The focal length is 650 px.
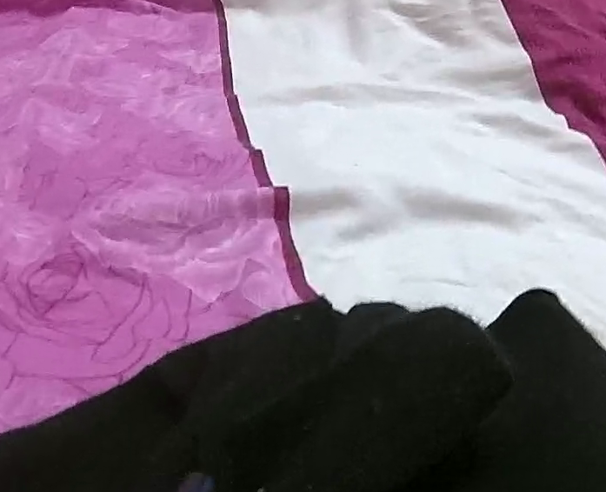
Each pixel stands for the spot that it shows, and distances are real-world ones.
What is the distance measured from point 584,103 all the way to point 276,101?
28.7cm

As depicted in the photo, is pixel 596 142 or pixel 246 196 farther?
pixel 596 142

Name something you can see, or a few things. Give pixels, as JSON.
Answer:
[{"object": "black garment", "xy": [349, 403]}]

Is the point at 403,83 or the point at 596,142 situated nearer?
the point at 596,142

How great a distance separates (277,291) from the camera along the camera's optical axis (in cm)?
30.9

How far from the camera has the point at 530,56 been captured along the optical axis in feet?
1.892

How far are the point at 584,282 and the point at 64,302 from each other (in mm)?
286

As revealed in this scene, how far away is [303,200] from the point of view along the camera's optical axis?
367 mm

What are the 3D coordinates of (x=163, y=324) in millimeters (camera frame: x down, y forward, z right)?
(34, 278, -61)

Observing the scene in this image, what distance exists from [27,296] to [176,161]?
0.157 metres

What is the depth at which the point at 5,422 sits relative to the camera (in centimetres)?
20.8

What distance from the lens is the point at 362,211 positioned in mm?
375

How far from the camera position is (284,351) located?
231 millimetres

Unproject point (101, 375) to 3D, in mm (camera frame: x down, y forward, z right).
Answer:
(50, 246, -81)

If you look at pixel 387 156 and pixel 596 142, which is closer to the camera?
pixel 387 156

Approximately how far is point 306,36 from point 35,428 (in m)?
0.513

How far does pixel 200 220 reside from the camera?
1.128ft

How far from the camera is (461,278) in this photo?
0.340 meters
